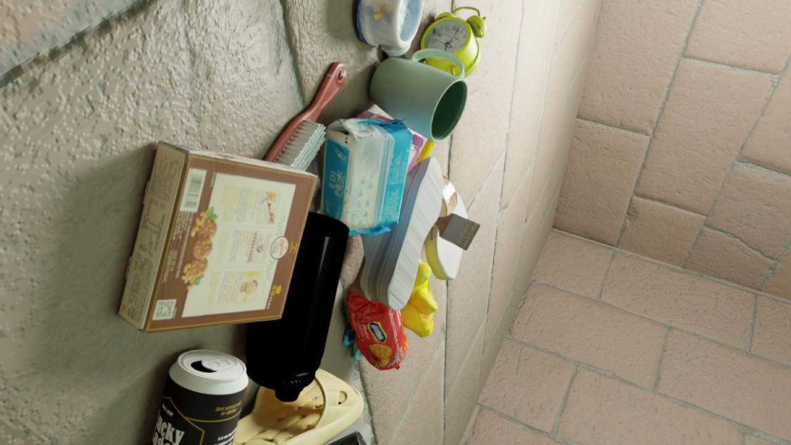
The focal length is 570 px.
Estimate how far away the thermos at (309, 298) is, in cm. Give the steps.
Edges: (334, 218), (275, 396)
Real size parallel to the image plane ≈ 20.3 cm
Apparent size = sqrt((334 - 275)^2 + (396 - 218)^2) = 188 px
Distance = focal length * real size / apparent size = 570 * 20.3 / 188 = 61.5 cm
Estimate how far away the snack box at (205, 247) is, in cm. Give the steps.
Edges: (195, 148), (153, 332)
Real size parallel to the image plane ≈ 16.0 cm
Apparent size = sqrt((195 - 153)^2 + (332 - 148)^2) = 189 px
Distance = focal length * real size / apparent size = 570 * 16.0 / 189 = 48.3 cm
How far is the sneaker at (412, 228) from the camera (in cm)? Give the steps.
Edges: (430, 157), (378, 302)
Real size parallel to the image plane ≈ 21.6 cm
Apparent size = sqrt((430 - 378)^2 + (302 - 157)^2) = 154 px
Distance = focal length * real size / apparent size = 570 * 21.6 / 154 = 79.9 cm
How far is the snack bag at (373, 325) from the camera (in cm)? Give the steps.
Edges: (363, 297), (380, 370)
Real size parallel to the image plane ≈ 11.6 cm
Apparent size = sqrt((380 - 363)^2 + (370 - 297)^2) = 75 px
Distance = focal length * real size / apparent size = 570 * 11.6 / 75 = 88.2 cm
